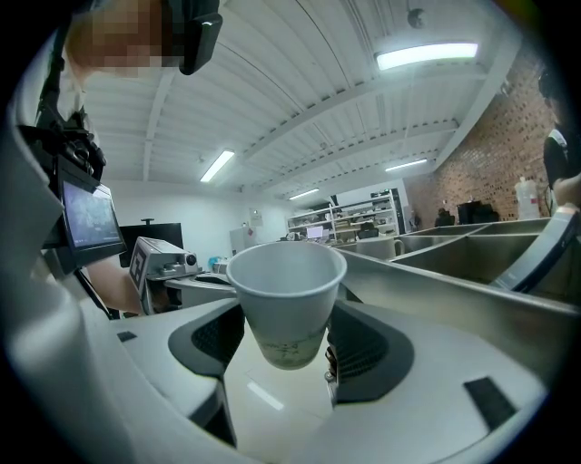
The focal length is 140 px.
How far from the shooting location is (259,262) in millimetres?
105

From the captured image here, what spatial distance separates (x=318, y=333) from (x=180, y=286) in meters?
0.14

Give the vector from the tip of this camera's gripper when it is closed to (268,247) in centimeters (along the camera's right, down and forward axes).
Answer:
(-1.2, -3.8, 0.1)

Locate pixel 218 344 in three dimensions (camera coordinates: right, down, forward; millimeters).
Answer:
(-47, 75, 66)

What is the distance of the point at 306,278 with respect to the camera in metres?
0.11

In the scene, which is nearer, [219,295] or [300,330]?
[300,330]

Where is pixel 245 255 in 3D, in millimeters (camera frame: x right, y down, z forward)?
(-35, 20, 99)

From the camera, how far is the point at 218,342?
0.07 metres

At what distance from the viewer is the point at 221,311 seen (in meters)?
0.07

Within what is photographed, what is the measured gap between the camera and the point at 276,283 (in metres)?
0.11

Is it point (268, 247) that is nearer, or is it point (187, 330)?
point (187, 330)

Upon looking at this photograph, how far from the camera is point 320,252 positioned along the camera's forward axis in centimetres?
10.4

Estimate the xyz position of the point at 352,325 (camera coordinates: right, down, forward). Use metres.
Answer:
(0.038, 0.061, 0.071)

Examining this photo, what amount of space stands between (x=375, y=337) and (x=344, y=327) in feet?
0.09

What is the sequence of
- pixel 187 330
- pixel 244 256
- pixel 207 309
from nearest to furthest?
pixel 187 330, pixel 207 309, pixel 244 256

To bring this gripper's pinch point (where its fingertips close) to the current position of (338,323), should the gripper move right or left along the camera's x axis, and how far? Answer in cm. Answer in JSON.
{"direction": "right", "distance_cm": 4.1}

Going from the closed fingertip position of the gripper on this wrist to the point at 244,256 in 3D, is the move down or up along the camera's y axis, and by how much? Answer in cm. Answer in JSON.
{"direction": "up", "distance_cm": 3.2}

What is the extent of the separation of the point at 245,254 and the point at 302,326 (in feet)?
0.21

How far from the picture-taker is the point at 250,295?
0.224 ft

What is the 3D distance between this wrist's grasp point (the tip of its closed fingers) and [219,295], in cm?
6.6

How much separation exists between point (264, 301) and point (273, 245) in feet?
0.16

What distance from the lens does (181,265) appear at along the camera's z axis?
159mm

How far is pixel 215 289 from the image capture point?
4.62 inches

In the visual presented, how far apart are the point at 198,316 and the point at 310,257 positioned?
0.09 meters

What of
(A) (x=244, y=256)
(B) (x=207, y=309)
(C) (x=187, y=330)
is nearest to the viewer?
(C) (x=187, y=330)

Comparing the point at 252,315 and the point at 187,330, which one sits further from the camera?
the point at 252,315
